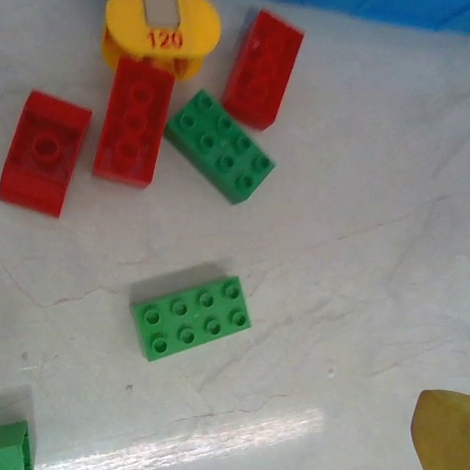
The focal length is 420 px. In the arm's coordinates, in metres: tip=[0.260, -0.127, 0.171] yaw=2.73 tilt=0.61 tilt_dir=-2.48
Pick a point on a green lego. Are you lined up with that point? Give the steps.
Green lego: pixel (190, 316)
Where the gripper would land if lowered straight down: (113, 337)
Error right in the image ≈ 0.040 m
Error up in the image ≈ 0.012 m
Image right, in the arm's axes = (cos(yaw), sin(yaw)) = (cos(2.73), sin(2.73)) = (-0.916, 0.400)
Image up, in the arm's axes = (-sin(yaw), cos(yaw)) = (-0.400, -0.916)
Move = error right × image right + error up × image up = 0.040 × (-0.916, 0.400) + 0.012 × (-0.400, -0.916) = (-0.041, 0.005) m
Goal = tip + move = (0.260, -0.127) + (-0.041, 0.005) = (0.219, -0.122) m
Distance to move = √((-0.041)² + 0.005²) = 0.041 m
Lined up (within 0.02 m)? 0.041 ≥ 0.02, so no
